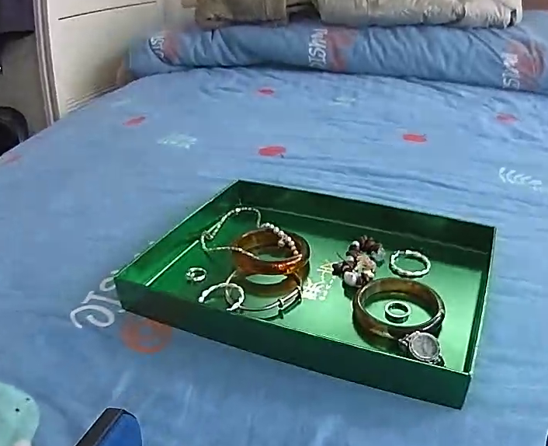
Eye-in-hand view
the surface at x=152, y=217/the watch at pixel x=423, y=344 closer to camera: The watch at pixel x=423, y=344
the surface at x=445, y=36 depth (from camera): 47.1 in
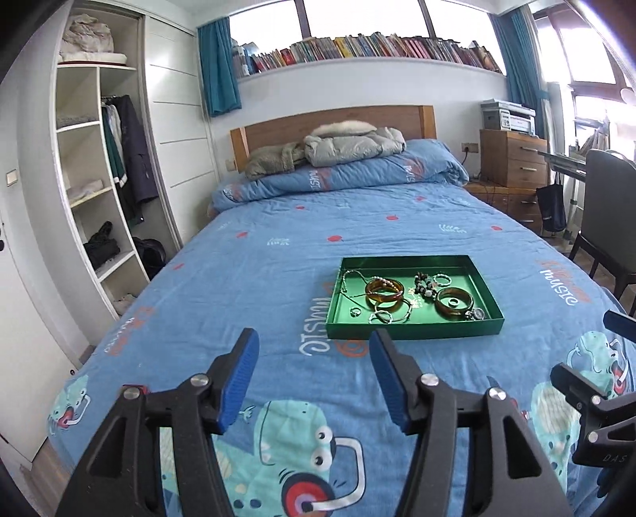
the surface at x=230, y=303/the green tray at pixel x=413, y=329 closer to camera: The green tray at pixel x=413, y=329
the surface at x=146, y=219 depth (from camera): 50.8 in
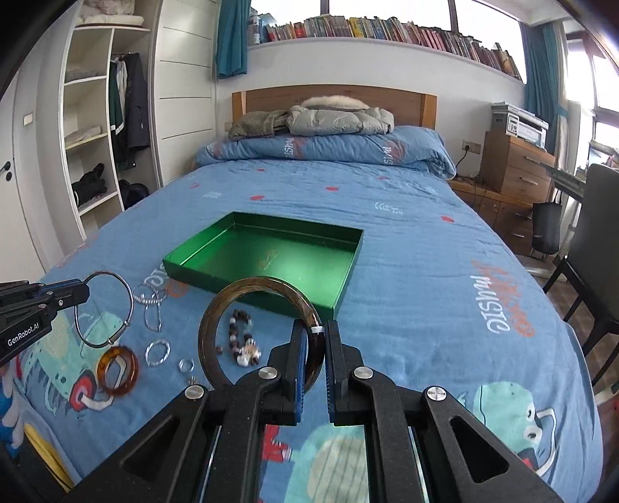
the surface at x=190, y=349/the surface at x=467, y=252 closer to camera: The surface at x=190, y=349
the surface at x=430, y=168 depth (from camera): 45.0 in
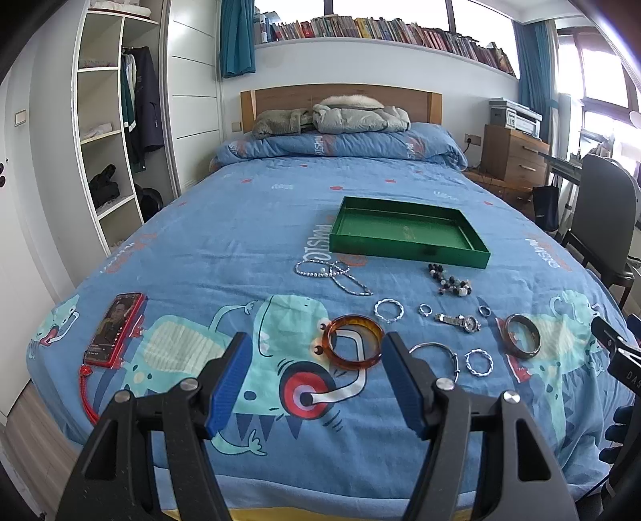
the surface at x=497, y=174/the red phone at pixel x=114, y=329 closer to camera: The red phone at pixel x=114, y=329
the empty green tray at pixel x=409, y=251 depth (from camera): 15.5 in
